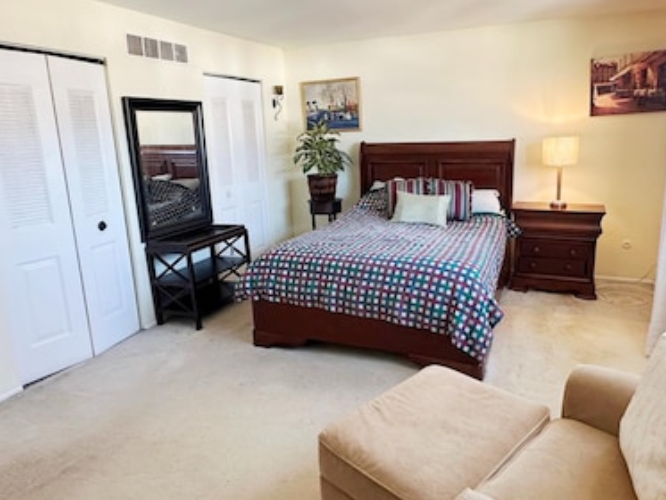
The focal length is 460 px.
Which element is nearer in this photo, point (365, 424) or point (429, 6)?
point (365, 424)

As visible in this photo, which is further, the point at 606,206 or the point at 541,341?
the point at 606,206

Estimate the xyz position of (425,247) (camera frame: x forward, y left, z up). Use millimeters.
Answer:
(3068, -644, 25)

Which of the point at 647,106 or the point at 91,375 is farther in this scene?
the point at 647,106

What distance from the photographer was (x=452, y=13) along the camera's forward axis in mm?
3607

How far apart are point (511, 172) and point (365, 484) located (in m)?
3.50

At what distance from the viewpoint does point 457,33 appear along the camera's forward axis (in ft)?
13.8

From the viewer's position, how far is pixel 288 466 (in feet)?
6.84

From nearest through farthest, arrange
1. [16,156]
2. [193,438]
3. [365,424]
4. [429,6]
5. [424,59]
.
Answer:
1. [365,424]
2. [193,438]
3. [16,156]
4. [429,6]
5. [424,59]

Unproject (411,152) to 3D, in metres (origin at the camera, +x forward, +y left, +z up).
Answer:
(4.54, -0.81, 0.99)

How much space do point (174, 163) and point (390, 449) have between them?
123 inches

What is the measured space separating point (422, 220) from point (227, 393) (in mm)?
2084

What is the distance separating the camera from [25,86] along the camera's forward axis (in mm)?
2862

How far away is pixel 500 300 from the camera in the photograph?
3777 millimetres

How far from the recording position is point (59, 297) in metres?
3.13

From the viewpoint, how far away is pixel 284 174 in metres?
5.33

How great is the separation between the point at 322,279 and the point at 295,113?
2.90 metres

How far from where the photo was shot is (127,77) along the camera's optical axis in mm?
3437

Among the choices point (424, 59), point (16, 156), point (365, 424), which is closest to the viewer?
point (365, 424)

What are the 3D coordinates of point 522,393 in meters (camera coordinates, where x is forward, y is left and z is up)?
(2.47, -1.05, -0.78)

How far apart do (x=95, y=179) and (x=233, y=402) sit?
1846 mm

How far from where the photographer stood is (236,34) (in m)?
4.34

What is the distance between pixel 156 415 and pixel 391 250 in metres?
1.64
